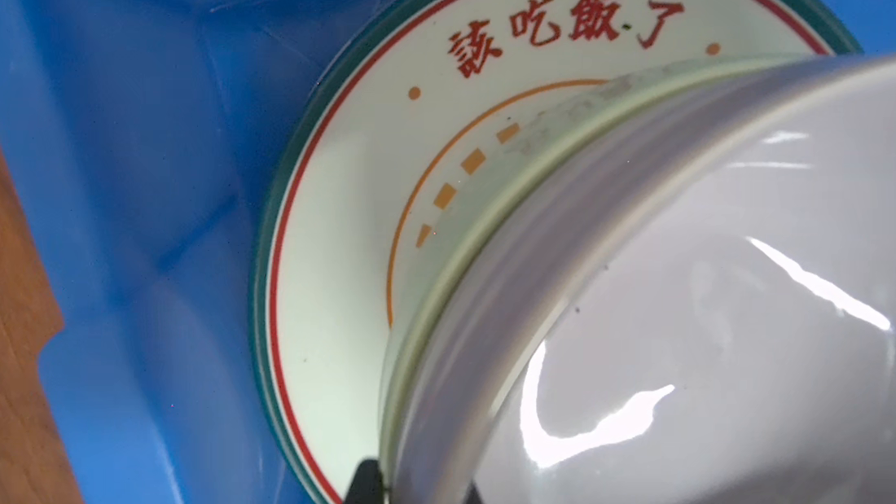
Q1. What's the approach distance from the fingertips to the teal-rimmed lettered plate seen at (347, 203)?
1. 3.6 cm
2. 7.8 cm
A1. 2.

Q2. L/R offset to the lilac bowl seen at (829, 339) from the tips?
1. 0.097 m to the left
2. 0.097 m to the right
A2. 2.

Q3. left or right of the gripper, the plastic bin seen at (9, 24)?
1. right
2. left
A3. 2.

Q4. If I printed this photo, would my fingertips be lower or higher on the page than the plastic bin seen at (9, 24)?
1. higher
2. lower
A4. 2.

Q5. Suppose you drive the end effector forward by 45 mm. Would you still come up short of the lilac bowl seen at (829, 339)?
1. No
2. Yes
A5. 1.

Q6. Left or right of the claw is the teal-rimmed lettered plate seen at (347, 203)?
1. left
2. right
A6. 1.

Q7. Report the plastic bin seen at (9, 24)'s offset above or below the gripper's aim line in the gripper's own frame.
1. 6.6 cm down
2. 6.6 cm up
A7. 2.

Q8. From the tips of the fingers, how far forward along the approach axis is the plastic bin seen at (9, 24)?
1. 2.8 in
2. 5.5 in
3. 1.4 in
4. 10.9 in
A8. 3.

